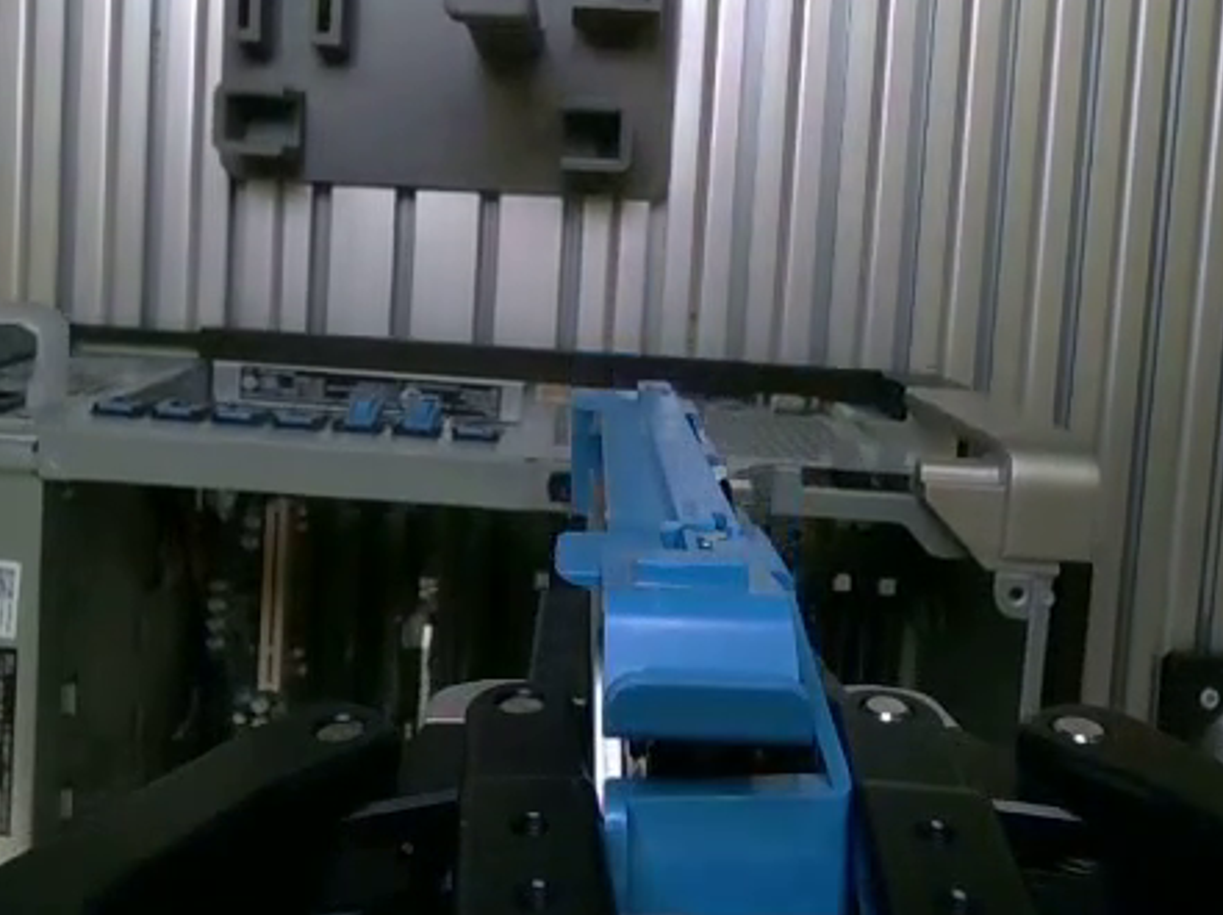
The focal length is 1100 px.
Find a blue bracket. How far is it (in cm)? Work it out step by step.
Pixel: (711, 666)
Endpoints: (601, 679), (809, 642)
Span in pixels = √((809 - 601)² + (679 - 642)²) = 211 px
Real span ≈ 2.2 cm
Distance = focal length × real span / span in pixels = 1100 × 2.2 / 211 = 11.5 cm
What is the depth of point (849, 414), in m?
0.46
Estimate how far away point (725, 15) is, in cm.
50.8
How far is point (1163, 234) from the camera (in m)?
0.52
